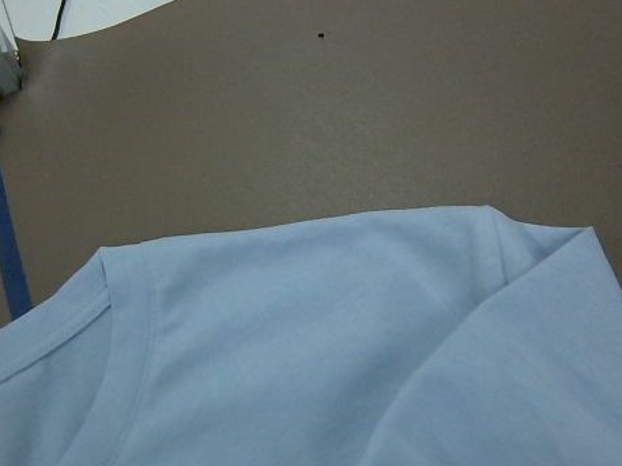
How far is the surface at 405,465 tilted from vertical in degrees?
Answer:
84
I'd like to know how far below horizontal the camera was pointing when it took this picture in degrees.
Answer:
57
